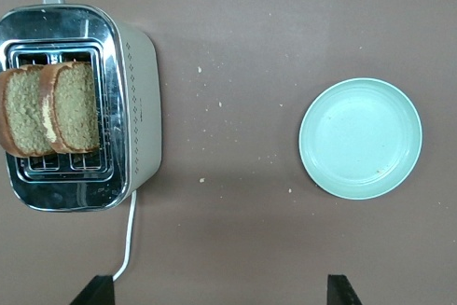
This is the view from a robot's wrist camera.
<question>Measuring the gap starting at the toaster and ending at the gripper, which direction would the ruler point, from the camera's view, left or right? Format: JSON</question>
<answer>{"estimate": "right"}</answer>
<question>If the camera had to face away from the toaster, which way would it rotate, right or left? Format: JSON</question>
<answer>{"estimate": "right"}</answer>
